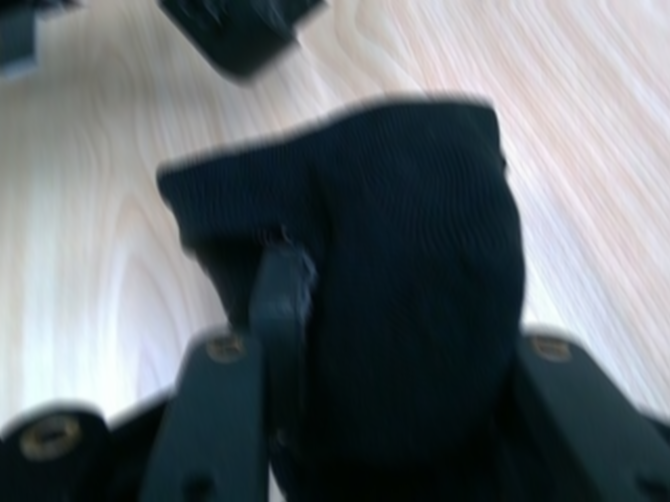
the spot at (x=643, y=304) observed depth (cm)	13.9
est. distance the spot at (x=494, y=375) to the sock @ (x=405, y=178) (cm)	3.5
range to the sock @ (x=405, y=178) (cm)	7.9
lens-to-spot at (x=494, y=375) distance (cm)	7.0
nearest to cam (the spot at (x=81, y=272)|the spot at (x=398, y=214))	spot at (x=398, y=214)
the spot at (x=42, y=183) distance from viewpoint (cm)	19.6
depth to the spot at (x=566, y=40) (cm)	18.6
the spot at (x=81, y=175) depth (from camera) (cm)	19.4
